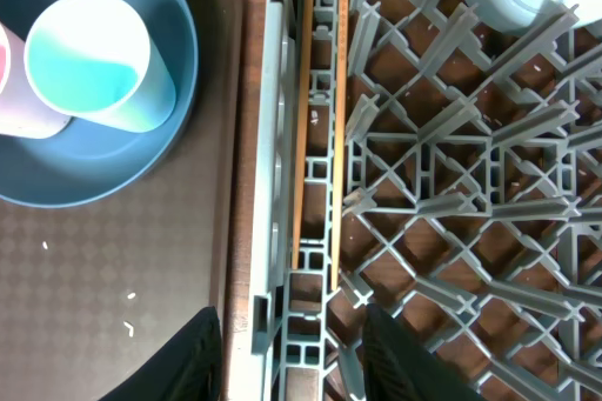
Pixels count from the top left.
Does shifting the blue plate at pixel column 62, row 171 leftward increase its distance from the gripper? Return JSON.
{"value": true}
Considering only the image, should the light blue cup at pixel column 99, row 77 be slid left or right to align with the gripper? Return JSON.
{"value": "right"}
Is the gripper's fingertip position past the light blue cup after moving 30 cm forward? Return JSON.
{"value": true}
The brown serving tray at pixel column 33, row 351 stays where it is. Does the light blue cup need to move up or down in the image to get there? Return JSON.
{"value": "down"}
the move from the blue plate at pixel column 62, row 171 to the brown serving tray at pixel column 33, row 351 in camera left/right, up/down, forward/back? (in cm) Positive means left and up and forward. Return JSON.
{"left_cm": 2.1, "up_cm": -14.3, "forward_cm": -0.5}
